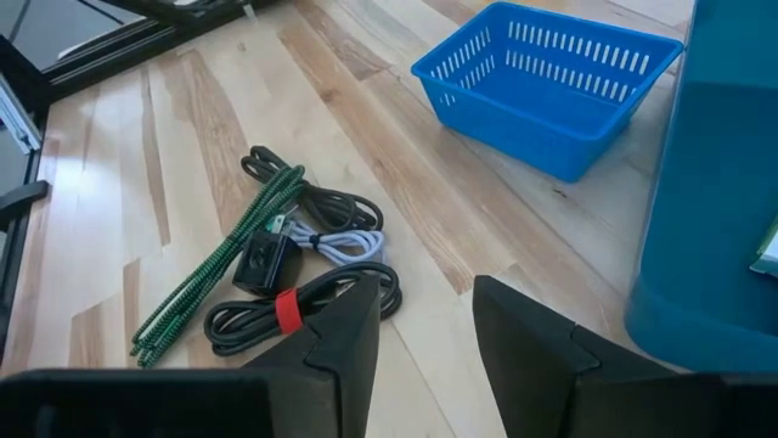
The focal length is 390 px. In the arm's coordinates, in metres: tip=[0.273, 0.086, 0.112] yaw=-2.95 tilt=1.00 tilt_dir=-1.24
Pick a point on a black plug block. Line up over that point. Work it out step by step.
Black plug block: at (271, 259)
Spot straight below the gripper: (460, 396)
Offset right in the picture ≈ -0.114 m
Offset up in the picture ≈ 0.083 m
Picture right, in the arm's axes = (cos(yaw), sin(yaw)) = (cos(-2.95), sin(-2.95)) = (-0.982, -0.190)
Picture up, in the arm's axes = (-sin(yaw), cos(yaw)) = (0.190, -0.982)
Move = offset right × picture right + offset up × picture up = -0.114 × (-0.982, -0.190) + 0.083 × (0.190, -0.982) = (0.128, -0.060) m
Goal = tip + move = (0.273, 0.086) + (0.128, -0.060) = (0.401, 0.026) m
Distance to move = √(0.128² + (-0.060)²) = 0.141 m
Lined up to begin with (within 0.02 m)? 0.141 ≥ 0.02, so no
